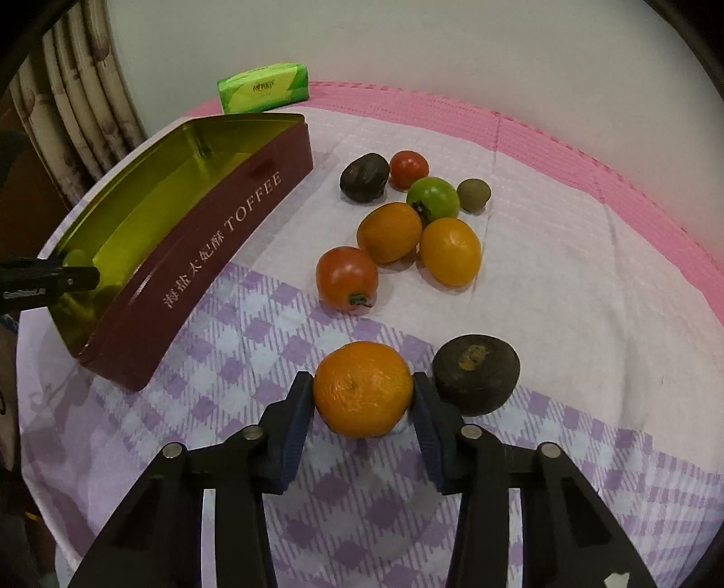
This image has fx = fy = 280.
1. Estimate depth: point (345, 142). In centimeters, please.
Somewhere near 24.1 cm.
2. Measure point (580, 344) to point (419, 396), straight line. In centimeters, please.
My estimate is 11.8 cm.
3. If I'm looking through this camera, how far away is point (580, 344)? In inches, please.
5.2 in.
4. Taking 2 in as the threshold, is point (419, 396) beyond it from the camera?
yes
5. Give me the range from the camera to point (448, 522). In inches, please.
3.6 in from the camera.
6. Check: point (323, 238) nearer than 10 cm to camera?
no
